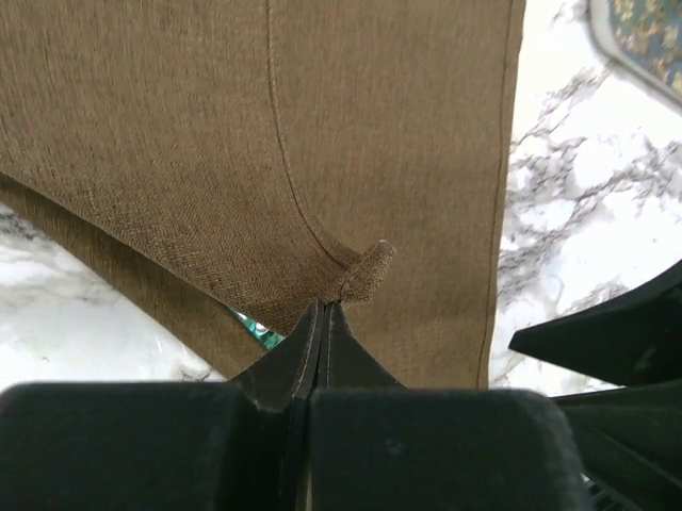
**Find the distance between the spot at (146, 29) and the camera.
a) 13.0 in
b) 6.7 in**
b

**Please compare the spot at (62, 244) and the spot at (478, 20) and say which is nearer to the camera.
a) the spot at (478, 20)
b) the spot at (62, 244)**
b

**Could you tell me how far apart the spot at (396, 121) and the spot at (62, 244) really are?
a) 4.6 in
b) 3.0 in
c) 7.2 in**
c

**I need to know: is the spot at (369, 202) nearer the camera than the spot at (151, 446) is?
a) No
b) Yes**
a

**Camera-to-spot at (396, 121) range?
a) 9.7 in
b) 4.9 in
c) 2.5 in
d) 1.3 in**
a

